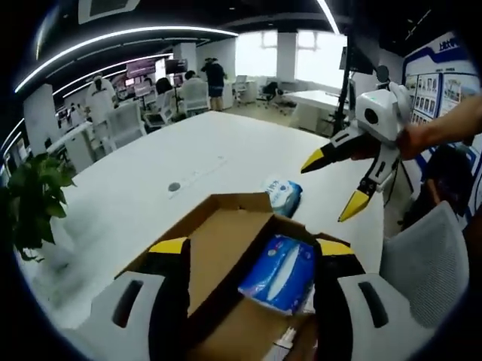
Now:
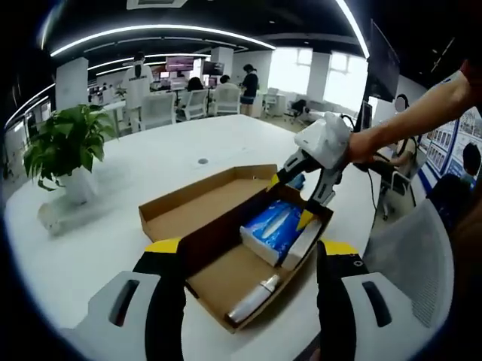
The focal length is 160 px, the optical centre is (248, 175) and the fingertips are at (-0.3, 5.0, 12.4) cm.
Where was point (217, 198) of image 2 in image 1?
[201, 242]
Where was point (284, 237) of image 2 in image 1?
[295, 291]
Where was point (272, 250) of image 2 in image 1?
[283, 311]
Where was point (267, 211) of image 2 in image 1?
[267, 259]
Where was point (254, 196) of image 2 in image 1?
[249, 247]
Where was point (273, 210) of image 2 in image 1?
[275, 257]
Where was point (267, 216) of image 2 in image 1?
[269, 267]
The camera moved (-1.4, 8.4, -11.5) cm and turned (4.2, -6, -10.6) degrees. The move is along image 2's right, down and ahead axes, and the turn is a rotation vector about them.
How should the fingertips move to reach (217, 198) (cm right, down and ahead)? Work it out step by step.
Match in image 1: (201, 242)
Lens distortion: too large to triangulate
Depth ≈ 37.4 cm
Right of the camera = (x − centre x) × depth / focal length = (217 − 248) × 37.4 / 160 = -7.2 cm
Down from the camera = (y − centre y) × depth / focal length = (198 − 175) × 37.4 / 160 = 5.4 cm
From the fingertips = (right, down, depth) − fingertips = (-7.2, 5.4, 37.4) − (-0.3, 5.0, 12.4) = (-6.9, 0.4, 25.0) cm
Between the fingers? no
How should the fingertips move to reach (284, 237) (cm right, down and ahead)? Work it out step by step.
Match in image 1: (295, 291)
Lens distortion: too large to triangulate
Depth ≈ 28.1 cm
Right of the camera ≈ 6.8 cm
Down from the camera ≈ 11.8 cm
From the fingertips = (right, down, depth) − fingertips = (6.8, 11.8, 28.1) − (-0.3, 5.0, 12.4) = (7.1, 6.8, 15.7) cm
Between the fingers? no
